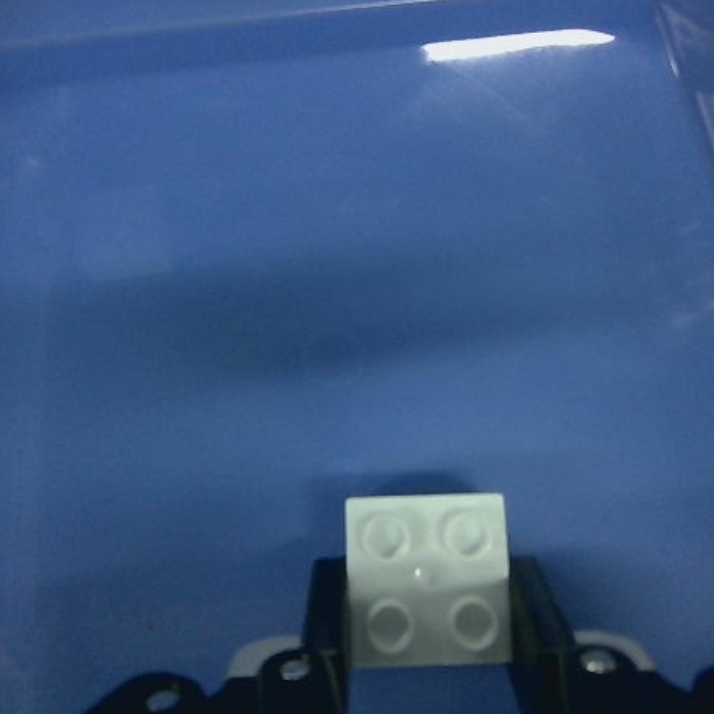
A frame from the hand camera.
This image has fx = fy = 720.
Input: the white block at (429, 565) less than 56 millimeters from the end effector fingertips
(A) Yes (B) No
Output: (A)
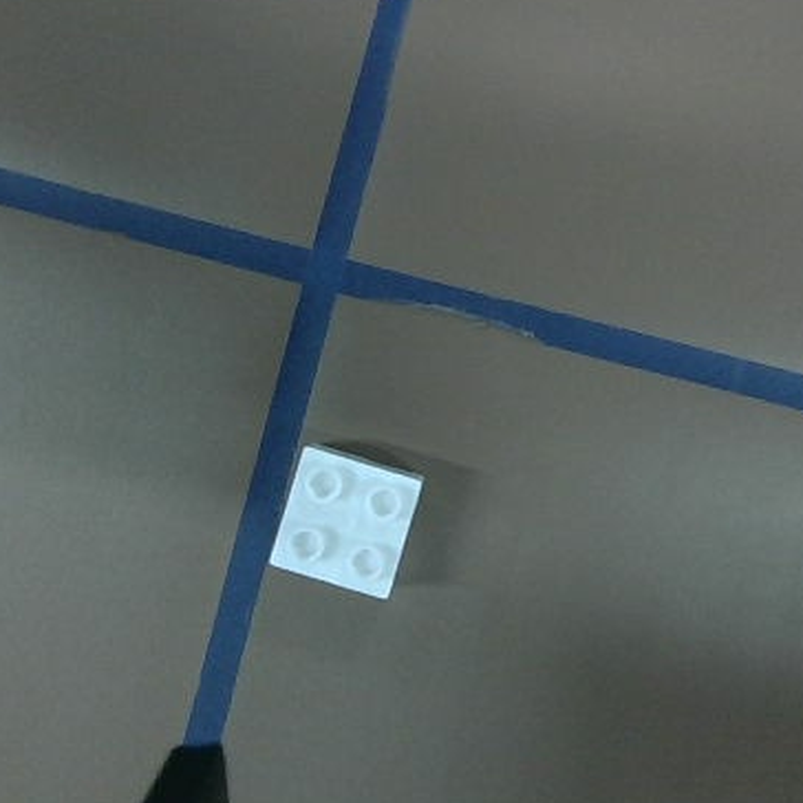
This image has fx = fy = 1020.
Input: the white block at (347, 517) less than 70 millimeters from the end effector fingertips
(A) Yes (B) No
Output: (B)
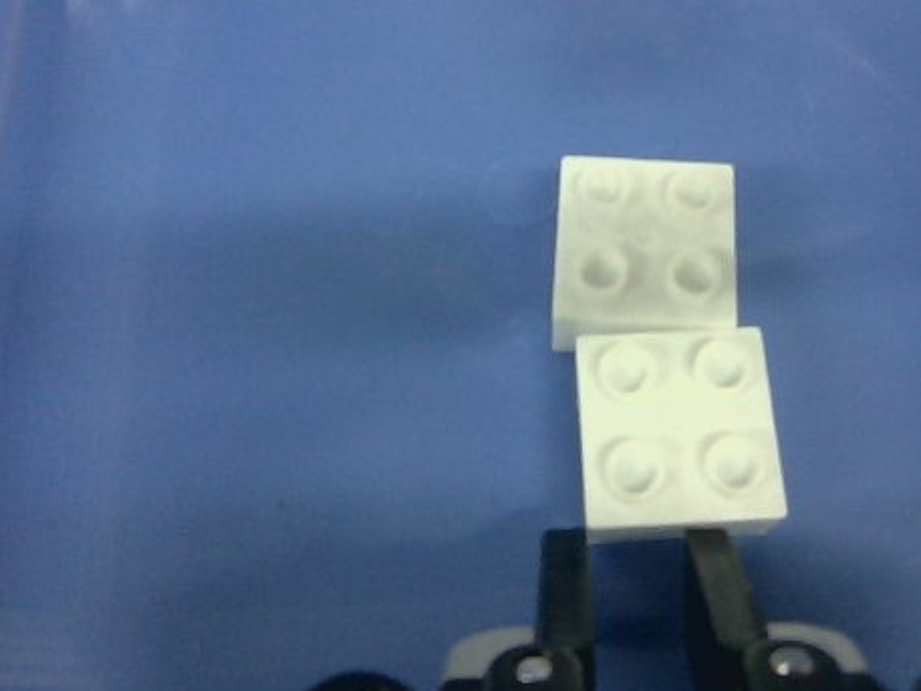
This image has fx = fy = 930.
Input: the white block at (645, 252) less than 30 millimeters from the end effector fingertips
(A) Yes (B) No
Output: (B)
